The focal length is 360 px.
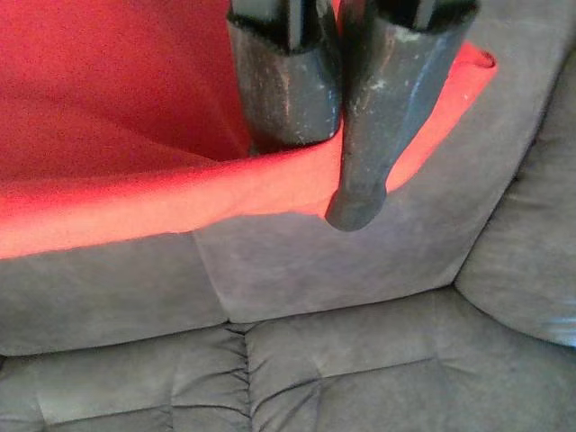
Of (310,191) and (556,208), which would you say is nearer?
(310,191)

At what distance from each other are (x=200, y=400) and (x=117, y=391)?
0.162 m

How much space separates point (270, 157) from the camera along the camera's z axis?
65mm

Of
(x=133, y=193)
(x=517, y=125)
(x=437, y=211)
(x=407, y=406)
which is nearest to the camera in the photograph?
(x=133, y=193)

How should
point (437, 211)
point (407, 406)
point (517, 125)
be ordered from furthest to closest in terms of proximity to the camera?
point (407, 406)
point (437, 211)
point (517, 125)

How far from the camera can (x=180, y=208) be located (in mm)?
66

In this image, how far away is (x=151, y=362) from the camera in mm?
709

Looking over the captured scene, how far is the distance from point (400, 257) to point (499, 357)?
28.5 centimetres

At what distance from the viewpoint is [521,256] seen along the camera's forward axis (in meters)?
0.561

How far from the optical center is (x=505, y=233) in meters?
0.562

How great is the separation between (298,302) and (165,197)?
2.103 feet

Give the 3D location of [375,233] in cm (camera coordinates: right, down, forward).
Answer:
(13.0, 1.9, 53.6)

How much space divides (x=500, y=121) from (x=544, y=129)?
6.4 centimetres

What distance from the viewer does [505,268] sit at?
60.1 centimetres

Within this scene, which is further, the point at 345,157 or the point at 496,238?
the point at 496,238

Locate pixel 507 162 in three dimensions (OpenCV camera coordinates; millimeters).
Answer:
(298, -80, 481)

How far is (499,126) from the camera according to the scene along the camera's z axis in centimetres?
43.5

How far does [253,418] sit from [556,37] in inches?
29.94

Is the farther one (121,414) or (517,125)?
(121,414)

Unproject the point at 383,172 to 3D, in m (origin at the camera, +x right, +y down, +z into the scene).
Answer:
(0.019, -0.010, 0.072)

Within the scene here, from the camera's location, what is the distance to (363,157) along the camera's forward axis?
66mm

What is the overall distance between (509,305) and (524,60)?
0.444 metres

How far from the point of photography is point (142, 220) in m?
0.066
